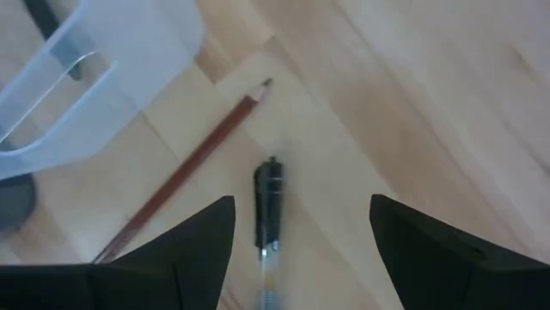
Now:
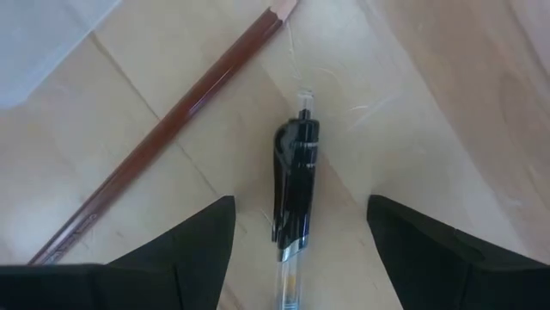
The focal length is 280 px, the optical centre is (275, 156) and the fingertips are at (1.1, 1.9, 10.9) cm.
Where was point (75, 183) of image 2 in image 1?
[124, 207]
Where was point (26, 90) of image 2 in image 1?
[98, 146]
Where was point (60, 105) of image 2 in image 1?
[119, 156]
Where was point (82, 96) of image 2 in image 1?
[133, 149]
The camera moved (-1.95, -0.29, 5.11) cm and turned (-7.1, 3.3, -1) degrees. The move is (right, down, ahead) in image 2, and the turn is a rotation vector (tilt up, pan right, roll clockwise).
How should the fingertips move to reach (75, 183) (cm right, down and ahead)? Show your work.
Match in image 1: (124, 207)
Lens distortion: small
Corrected for the turn = (124, 207) rotated by (7.1, -3.3, 1) degrees = (104, 170)
Parallax in x = 104 - 75 = 29 px
Pixels from centre = 104 - 275 = -171 px
Depth = (focal length * move right - pixels from centre * move ahead) / parallax = (280 * (-1.95) - (-171) * 5.11) / 29 = (-546 - (-873.81)) / 29 = 327.81 / 29 = 11.3 cm
Right of the camera = (x - centre x) * depth / focal length = (75 - 275) * 11.3 / 280 = -8.1 cm
Down from the camera = (y - centre y) * depth / focal length = (183 - 156) * 11.3 / 280 = 1.1 cm
From the fingertips = (right, down, depth) - fingertips = (-8.1, 1.1, 11.3) - (1.1, 1.9, 10.9) = (-9.2, -0.8, 0.4) cm
If I closed now, would that point be between the fingertips? no
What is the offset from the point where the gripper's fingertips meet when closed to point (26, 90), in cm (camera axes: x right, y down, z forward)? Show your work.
Match in image 1: (98, 146)
Lens distortion: small
Corrected for the turn = (98, 146) rotated by (7.1, -3.3, 1) degrees = (72, 106)
Parallax in x = 72 - 26 = 46 px
Pixels from centre = 72 - 275 = -203 px
Depth = (focal length * move right - pixels from centre * move ahead) / parallax = (280 * (-1.95) - (-203) * 5.11) / 46 = (-546 - (-1037.33)) / 46 = 491.33 / 46 = 10.7 cm
Right of the camera = (x - centre x) * depth / focal length = (26 - 275) * 10.7 / 280 = -9.5 cm
Down from the camera = (y - centre y) * depth / focal length = (90 - 156) * 10.7 / 280 = -2.5 cm
From the fingertips = (right, down, depth) - fingertips = (-9.5, -2.5, 10.7) - (1.1, 1.9, 10.9) = (-10.6, -4.4, -0.2) cm
If I closed now, would that point be between the fingertips? no
